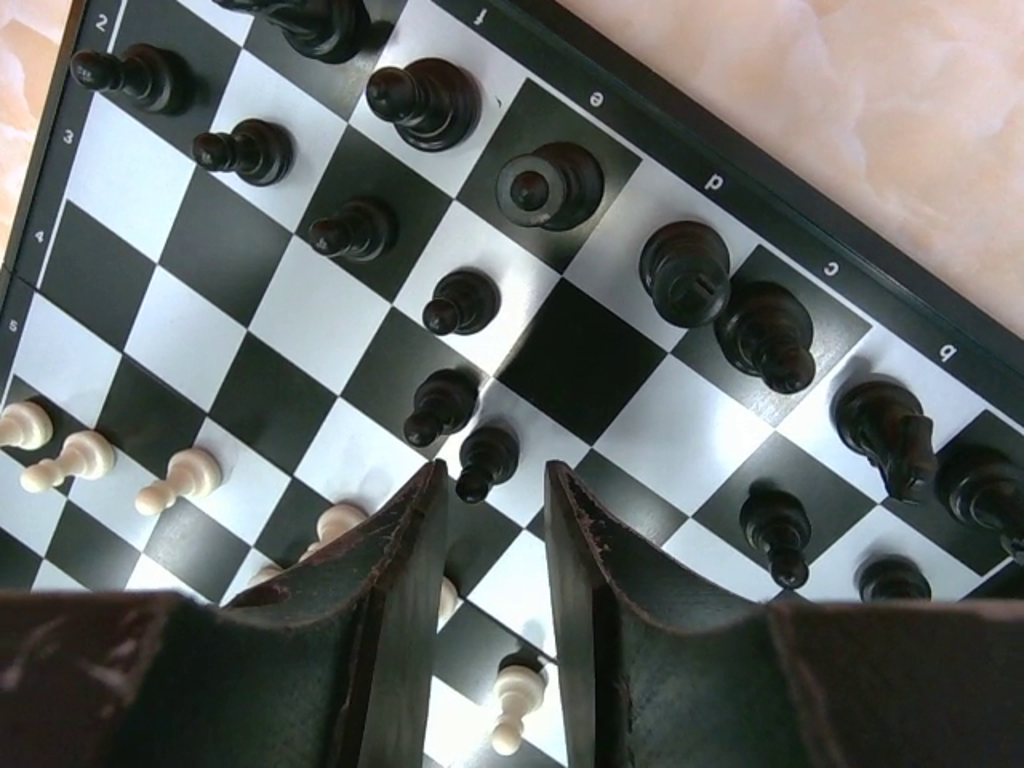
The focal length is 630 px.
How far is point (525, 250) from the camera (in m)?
0.149
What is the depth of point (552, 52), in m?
0.135
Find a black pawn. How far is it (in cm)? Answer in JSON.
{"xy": [258, 151], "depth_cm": 14.7}
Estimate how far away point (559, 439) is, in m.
0.163
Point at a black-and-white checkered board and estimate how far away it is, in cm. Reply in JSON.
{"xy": [186, 320], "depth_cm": 17.7}
